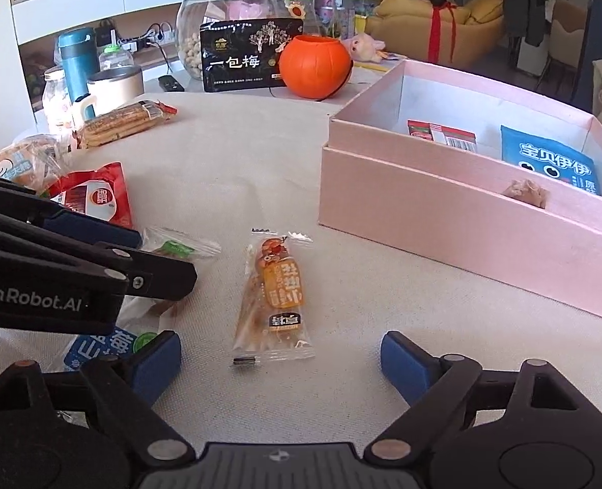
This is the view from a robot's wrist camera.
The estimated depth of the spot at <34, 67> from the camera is 135.0 cm.
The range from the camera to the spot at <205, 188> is 25.6 cm.
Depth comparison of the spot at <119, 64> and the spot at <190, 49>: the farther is the spot at <190, 49>.
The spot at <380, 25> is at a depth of 161.0 cm.
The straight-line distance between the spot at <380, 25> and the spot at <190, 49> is 120.3 cm.
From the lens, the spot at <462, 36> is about 153.4 cm away.
